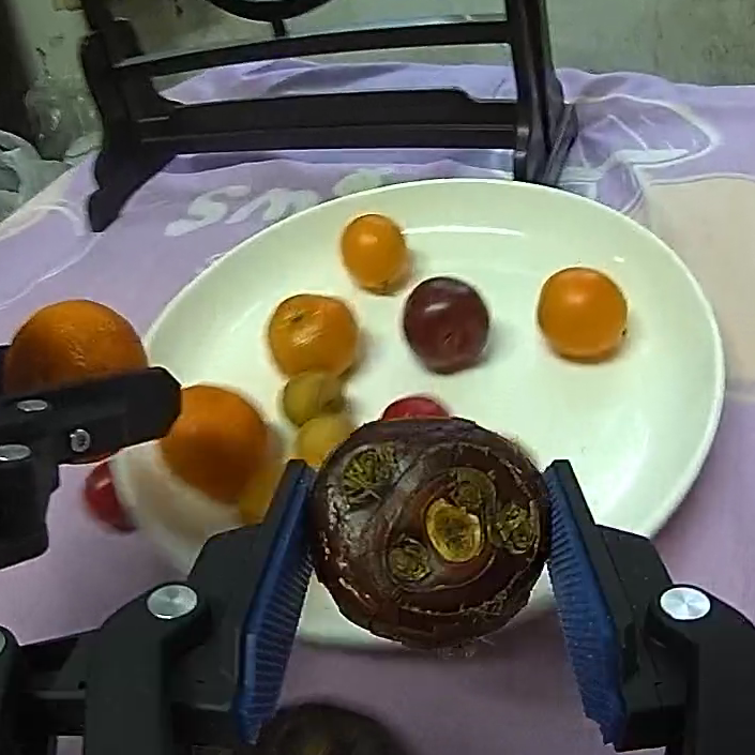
Comparing how far the white plate and the dark brown fruit at pixel x=429, y=521 are from the camera, the farther is the white plate.
Side to side, the width of the dark brown fruit at pixel x=429, y=521 is about 1.6 in.
